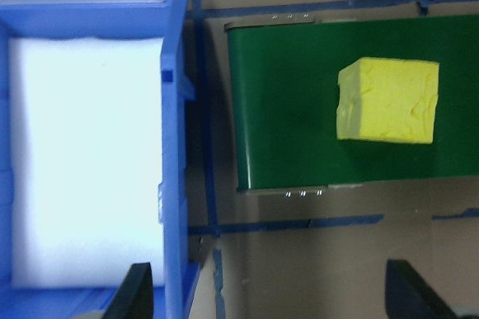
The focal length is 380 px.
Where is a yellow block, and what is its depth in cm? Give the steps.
Pixel: (388, 95)
Edge pixels: (340, 97), (436, 103)
Apparent size = √((436 − 340)² + (103 − 97)²) = 96 px
Real size ≈ 7.4 cm
Depth = focal length × real size / apparent size = 380 × 7.4 / 96 = 29.3 cm
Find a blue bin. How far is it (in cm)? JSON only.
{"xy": [0, 306], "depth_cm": 35.8}
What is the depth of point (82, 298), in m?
0.37
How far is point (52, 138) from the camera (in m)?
0.38
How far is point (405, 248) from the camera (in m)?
0.41
